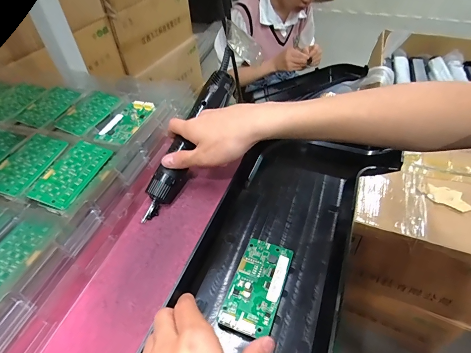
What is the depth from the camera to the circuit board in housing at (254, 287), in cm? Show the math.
Opposite edges: (270, 243), (240, 334)
Physical size parallel to the image plane ≈ 9.4 cm
Size in the image = √((270 - 240)² + (334 - 243)²) = 96 px
Focal length ≈ 300 px
Distance from the camera = focal length × physical size / size in the image = 300 × 9.4 / 96 = 29.4 cm
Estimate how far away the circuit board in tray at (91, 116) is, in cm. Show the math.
Opposite edges: (64, 131), (111, 94)
Physical size parallel to the image plane ≈ 8.9 cm
Size in the image = √((111 - 64)² + (131 - 94)²) = 60 px
Distance from the camera = focal length × physical size / size in the image = 300 × 8.9 / 60 = 44.5 cm
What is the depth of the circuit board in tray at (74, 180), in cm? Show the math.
Opposite edges: (96, 144), (43, 205)
Physical size parallel to the image plane ≈ 9.5 cm
Size in the image = √((96 - 43)² + (205 - 144)²) = 81 px
Distance from the camera = focal length × physical size / size in the image = 300 × 9.5 / 81 = 35.2 cm
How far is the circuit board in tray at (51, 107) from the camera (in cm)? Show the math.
Opposite edges: (15, 120), (80, 94)
Physical size parallel to the image plane ≈ 10.9 cm
Size in the image = √((80 - 15)² + (120 - 94)²) = 70 px
Distance from the camera = focal length × physical size / size in the image = 300 × 10.9 / 70 = 46.7 cm
